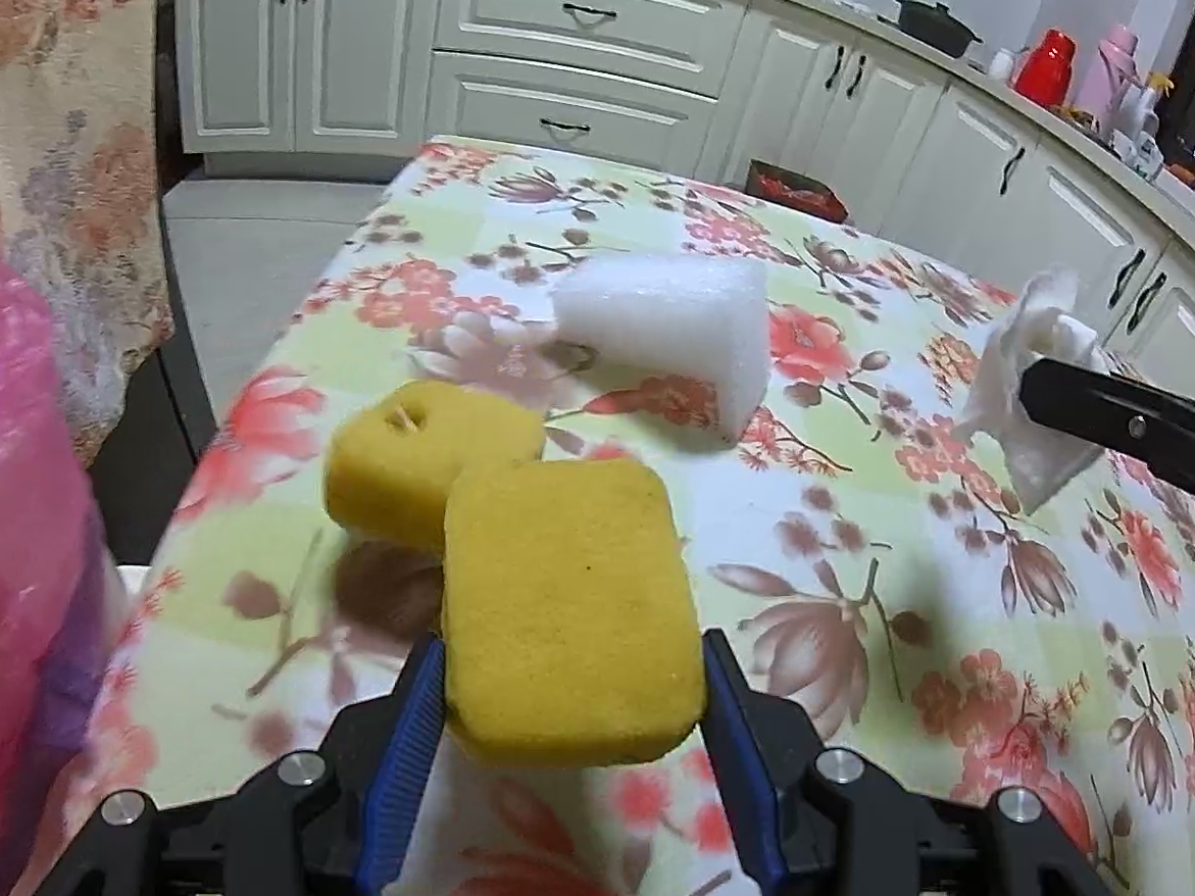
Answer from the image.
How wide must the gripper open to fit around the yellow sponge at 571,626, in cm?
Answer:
About 4.8 centimeters, judging by the image.
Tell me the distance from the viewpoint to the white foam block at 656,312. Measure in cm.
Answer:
I'd say 22.6 centimeters.
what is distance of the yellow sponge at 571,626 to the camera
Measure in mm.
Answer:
114 millimeters.
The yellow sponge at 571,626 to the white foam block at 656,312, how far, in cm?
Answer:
Roughly 14.8 centimeters.
